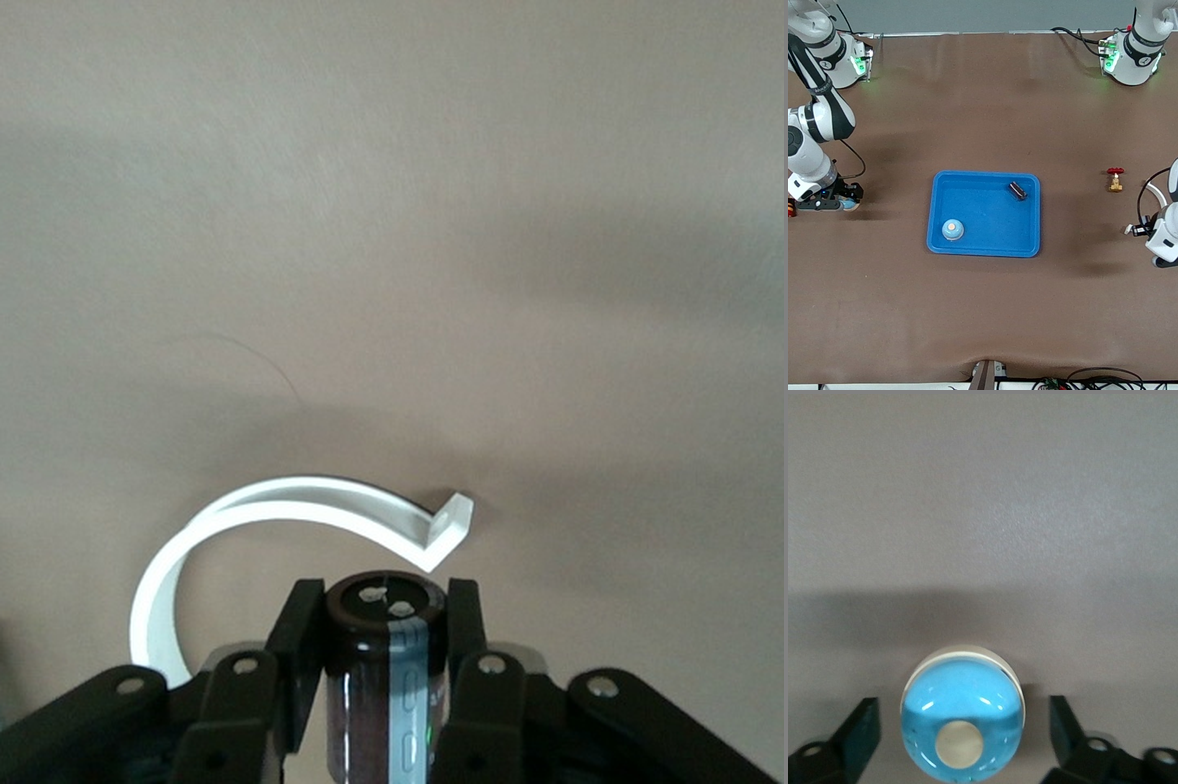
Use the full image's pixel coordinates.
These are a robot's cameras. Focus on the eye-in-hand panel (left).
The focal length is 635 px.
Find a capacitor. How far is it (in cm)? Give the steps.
Location: (381, 677)
Opposite edges: (327, 676), (438, 676)
Size in pixels = 438 - 327 = 111 px
True size ≈ 2.5 cm
Distance = focal length * true size / size in pixels = 635 * 2.5 / 111 = 14.3 cm
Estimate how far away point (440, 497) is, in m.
0.26
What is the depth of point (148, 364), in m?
0.26
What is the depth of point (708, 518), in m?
0.25
